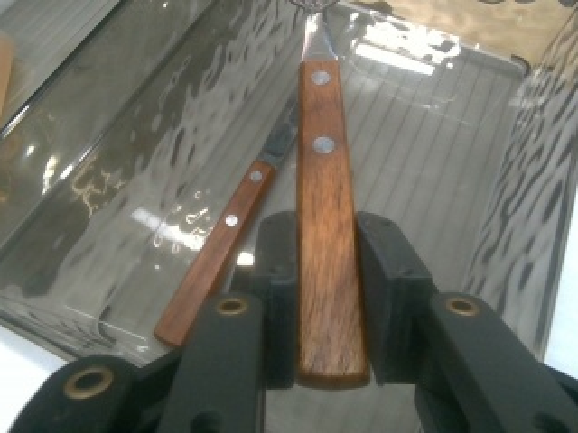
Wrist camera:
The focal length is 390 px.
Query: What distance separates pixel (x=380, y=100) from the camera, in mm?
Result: 239 millimeters
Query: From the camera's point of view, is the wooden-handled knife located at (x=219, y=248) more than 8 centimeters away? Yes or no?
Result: yes
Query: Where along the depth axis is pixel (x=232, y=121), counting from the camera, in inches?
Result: 8.9 inches
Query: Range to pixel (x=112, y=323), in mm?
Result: 181 millimeters
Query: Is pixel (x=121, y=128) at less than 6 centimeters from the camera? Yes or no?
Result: no
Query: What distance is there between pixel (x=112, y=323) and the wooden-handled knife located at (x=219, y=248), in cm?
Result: 6.0 centimeters
